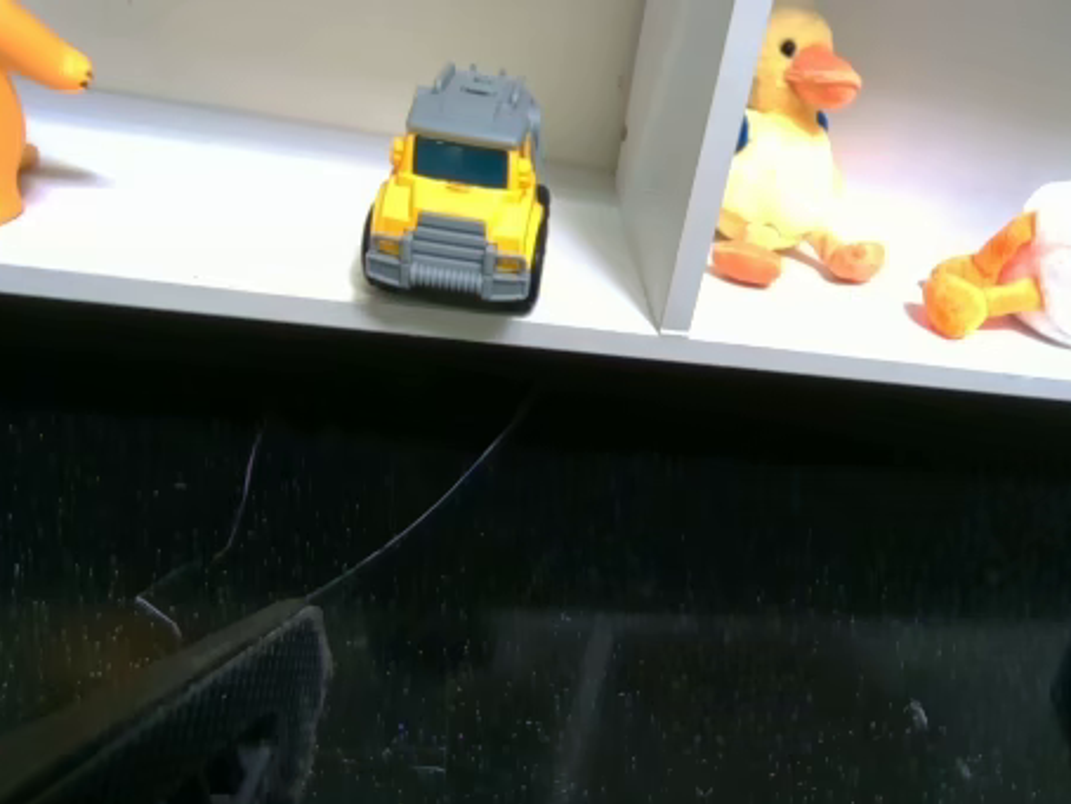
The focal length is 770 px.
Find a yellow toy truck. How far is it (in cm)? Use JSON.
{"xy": [456, 225], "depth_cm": 25.2}
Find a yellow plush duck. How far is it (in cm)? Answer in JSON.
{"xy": [807, 83], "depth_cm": 34.7}
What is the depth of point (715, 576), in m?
0.326
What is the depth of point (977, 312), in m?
0.346
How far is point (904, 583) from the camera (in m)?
0.346
